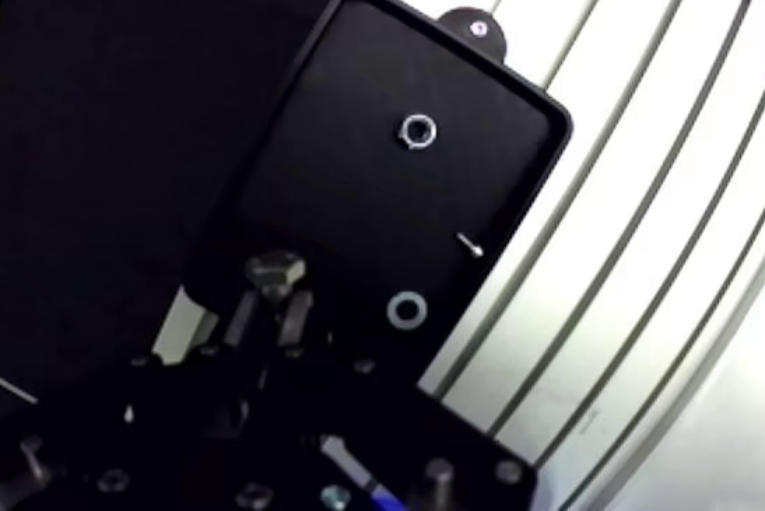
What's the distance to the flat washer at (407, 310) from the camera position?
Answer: Relative to the camera, the flat washer at (407, 310) sits at a depth of 31.5 centimeters.
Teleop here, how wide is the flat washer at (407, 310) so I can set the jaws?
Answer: A grasp on the flat washer at (407, 310) requires a jaw opening of about 2.4 centimeters.
